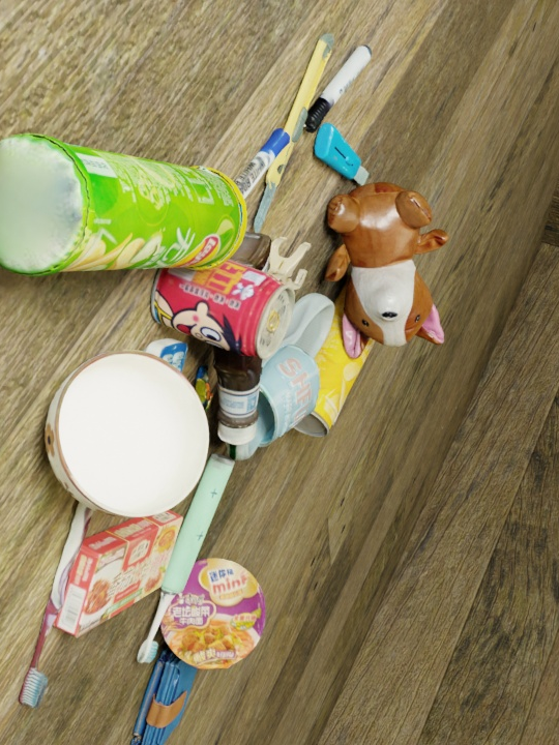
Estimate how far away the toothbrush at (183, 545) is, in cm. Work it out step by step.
Opposite edges: (224, 455), (139, 662)
True size across the line of sight ~ 22.7 cm
Apparent size = sqrt((224 - 139)**2 + (662 - 455)**2) = 224 px
Focal length ~ 950 px
Depth = focal length * true size / apparent size = 950 * 22.7 / 224 = 96.3 cm
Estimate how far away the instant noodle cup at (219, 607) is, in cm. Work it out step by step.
Opposite edges: (212, 557), (212, 669)
True size across the line of sight ~ 12.1 cm
Apparent size = 669 - 557 = 112 px
Depth = focal length * true size / apparent size = 950 * 12.1 / 112 = 102.6 cm
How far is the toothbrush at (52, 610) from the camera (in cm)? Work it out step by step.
Opposite edges: (87, 508), (27, 707)
True size across the line of sight ~ 16.2 cm
Apparent size = sqrt((87 - 27)**2 + (707 - 508)**2) = 208 px
Depth = focal length * true size / apparent size = 950 * 16.2 / 208 = 74.0 cm
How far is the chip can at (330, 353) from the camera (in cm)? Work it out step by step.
Opposite edges: (343, 303), (295, 429)
True size across the line of sight ~ 16.5 cm
Apparent size = sqrt((343 - 295)**2 + (429 - 303)**2) = 135 px
Depth = focal length * true size / apparent size = 950 * 16.5 / 135 = 116.1 cm
